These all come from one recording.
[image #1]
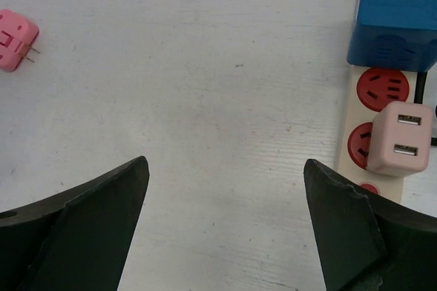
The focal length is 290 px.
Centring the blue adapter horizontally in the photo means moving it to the left.
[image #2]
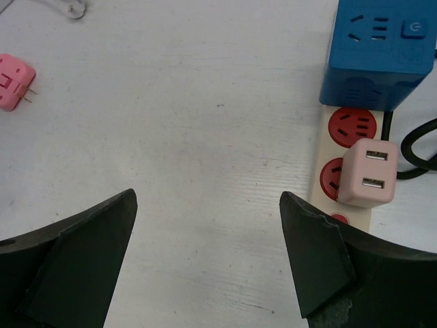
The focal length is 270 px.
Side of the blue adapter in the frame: right.
